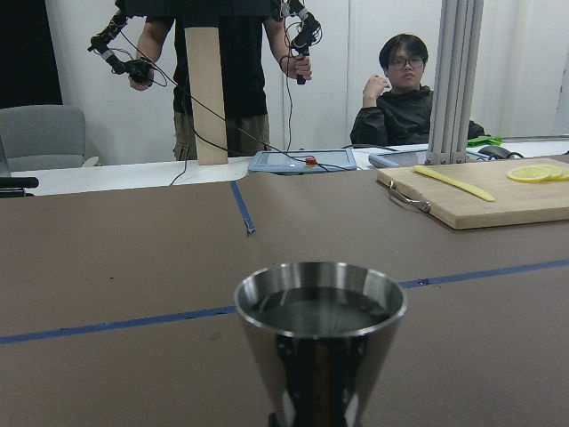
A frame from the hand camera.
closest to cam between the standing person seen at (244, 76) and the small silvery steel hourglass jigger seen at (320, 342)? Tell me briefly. The small silvery steel hourglass jigger is nearer the lens.
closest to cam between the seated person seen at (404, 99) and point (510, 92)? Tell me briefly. The seated person seen at (404, 99) is nearer the lens.
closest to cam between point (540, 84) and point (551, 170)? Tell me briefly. Point (551, 170) is nearer the lens.
